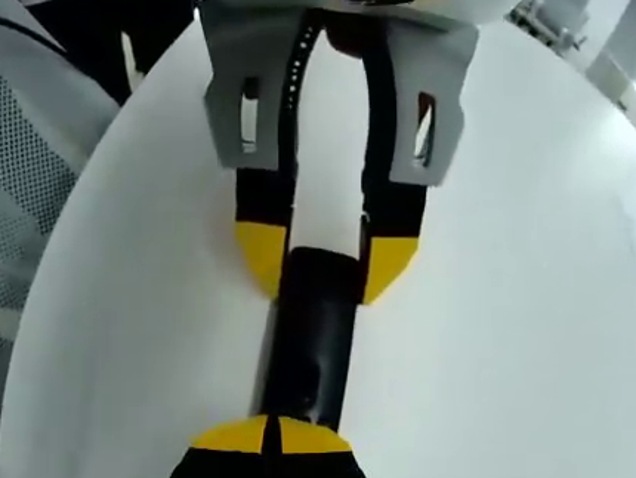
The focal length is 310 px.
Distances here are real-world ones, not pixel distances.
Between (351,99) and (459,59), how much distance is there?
15.7cm

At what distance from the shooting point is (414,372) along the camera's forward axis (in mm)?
156

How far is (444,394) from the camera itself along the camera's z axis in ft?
0.503

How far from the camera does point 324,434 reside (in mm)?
90

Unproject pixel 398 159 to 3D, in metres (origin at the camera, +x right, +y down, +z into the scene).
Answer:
(0.031, -0.030, 0.114)

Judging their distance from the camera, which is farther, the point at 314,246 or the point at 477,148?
the point at 477,148

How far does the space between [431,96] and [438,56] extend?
0.051ft

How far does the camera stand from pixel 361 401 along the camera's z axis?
146 millimetres

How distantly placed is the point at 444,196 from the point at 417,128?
0.115 metres

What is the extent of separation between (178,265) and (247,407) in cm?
8.5

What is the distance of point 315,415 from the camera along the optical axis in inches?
5.10

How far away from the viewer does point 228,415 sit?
0.133 meters

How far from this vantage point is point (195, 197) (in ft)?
0.585

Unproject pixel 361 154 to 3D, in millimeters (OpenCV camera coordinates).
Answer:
(31, -58, 211)

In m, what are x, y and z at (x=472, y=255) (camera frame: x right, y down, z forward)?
(0.105, 0.009, 0.193)

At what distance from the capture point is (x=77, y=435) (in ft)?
0.354

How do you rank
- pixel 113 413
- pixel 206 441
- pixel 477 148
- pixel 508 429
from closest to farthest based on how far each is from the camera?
pixel 206 441
pixel 113 413
pixel 508 429
pixel 477 148

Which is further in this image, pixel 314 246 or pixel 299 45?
pixel 314 246

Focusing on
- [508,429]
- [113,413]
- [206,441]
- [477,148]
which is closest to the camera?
[206,441]

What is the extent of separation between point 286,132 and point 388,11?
0.061 meters

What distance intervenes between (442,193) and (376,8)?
15.5 cm

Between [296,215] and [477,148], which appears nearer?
[296,215]

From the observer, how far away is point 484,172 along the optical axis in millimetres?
227
